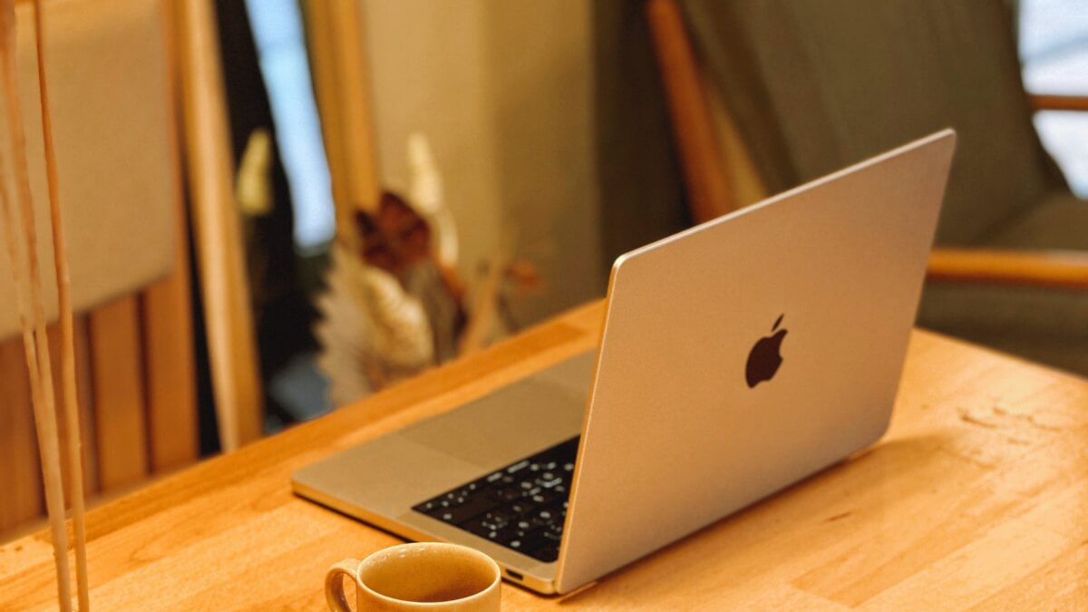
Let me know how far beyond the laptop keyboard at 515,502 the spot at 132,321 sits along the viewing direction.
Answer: 0.47 meters
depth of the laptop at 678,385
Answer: 1.25 meters
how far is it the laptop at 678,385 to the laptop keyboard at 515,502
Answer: 0.16 meters
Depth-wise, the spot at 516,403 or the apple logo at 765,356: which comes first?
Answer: the apple logo at 765,356
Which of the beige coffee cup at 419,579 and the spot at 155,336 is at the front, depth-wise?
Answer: the beige coffee cup at 419,579
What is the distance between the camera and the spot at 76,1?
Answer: 1.68 meters
